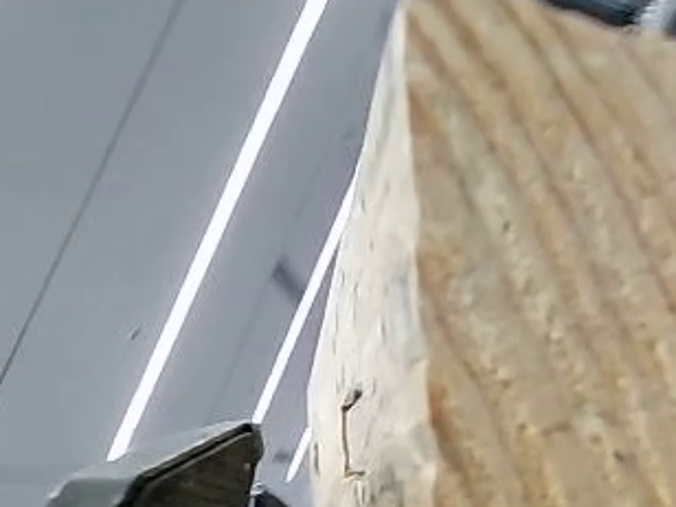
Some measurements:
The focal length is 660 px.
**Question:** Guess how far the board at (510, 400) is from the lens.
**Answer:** 6.1 cm or so.

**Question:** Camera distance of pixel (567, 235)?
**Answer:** Around 6.7 cm.

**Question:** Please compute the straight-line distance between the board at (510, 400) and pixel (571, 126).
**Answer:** Roughly 3.1 cm.

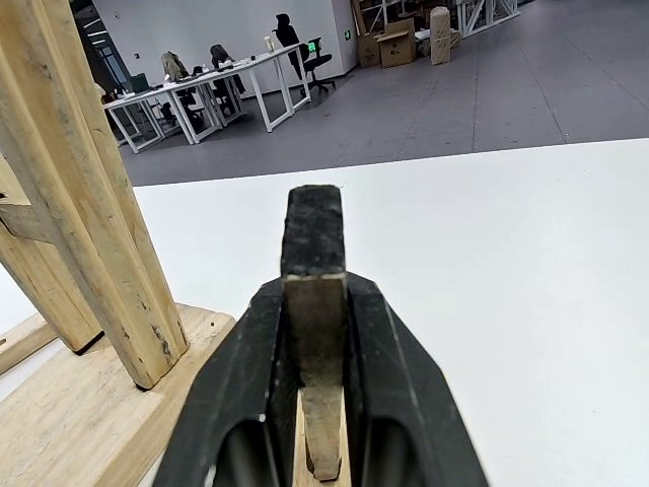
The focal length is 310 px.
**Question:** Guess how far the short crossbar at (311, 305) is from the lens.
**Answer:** 7.0 cm or so.

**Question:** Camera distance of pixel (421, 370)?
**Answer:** Around 6.2 cm.

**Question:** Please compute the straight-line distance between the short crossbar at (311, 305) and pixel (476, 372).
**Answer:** Roughly 15.5 cm.

